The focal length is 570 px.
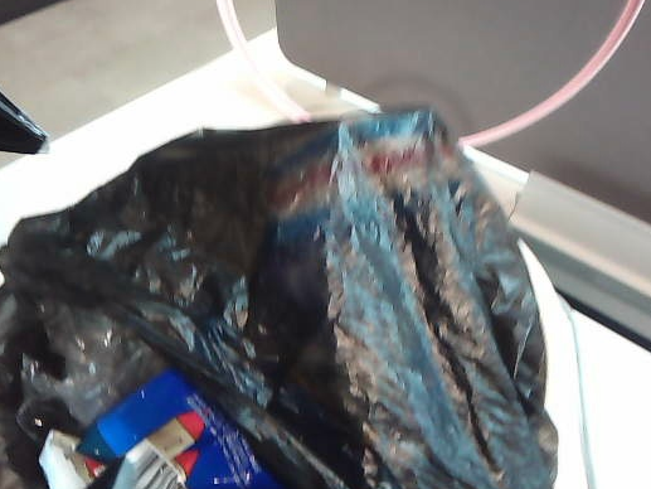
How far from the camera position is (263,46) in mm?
927

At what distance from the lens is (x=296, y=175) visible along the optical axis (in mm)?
226

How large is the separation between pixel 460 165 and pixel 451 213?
0.075 feet

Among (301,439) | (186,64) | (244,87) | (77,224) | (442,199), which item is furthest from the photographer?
(186,64)

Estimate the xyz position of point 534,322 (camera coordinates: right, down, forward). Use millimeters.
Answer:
(76, 28, 212)

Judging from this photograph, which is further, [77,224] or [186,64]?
[186,64]

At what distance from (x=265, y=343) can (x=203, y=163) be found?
9.2cm

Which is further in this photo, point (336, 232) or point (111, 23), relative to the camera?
point (111, 23)

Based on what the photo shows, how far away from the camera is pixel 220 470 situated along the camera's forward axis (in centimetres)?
21.9

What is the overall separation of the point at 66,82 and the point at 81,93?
11.7 cm

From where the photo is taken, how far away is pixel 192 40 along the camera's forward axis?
248.6 cm

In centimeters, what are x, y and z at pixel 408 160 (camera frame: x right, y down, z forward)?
(3.2, -3.3, 22.4)

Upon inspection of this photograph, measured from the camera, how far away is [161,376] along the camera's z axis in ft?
0.718

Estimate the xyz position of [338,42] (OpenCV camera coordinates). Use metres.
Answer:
(0.017, -0.269, 0.762)

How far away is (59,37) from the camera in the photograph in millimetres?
2493

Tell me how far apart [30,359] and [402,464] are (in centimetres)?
14.9

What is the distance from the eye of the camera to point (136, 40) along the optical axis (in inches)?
97.33

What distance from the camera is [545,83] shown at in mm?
603

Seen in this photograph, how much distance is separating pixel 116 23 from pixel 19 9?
45.2cm

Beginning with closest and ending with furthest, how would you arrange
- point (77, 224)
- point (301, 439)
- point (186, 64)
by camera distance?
point (301, 439) → point (77, 224) → point (186, 64)

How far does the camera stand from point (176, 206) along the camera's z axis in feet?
0.840

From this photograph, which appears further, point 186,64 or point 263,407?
point 186,64

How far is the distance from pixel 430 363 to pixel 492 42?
50.7 centimetres
